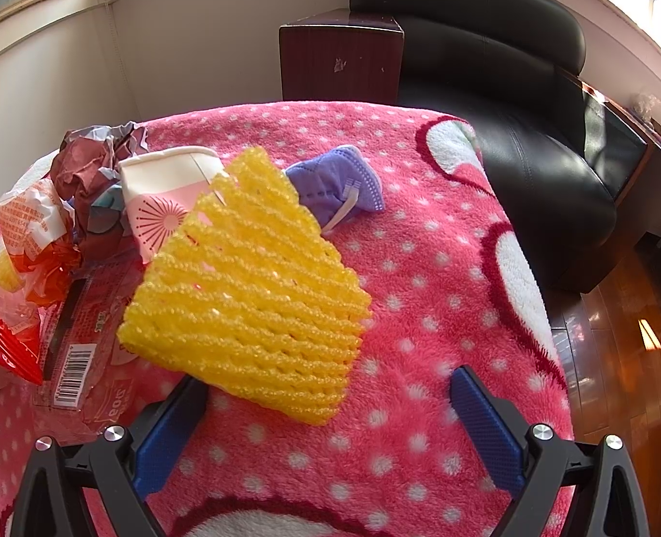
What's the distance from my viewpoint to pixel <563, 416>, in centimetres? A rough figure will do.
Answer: Depth: 8cm.
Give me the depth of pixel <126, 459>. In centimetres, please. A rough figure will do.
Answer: Around 6cm.
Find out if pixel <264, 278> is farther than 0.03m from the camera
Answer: Yes.
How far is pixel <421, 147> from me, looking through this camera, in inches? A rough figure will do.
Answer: I'd say 8in.
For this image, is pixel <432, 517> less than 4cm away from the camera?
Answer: No.
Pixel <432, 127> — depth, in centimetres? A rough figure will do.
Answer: 21cm.
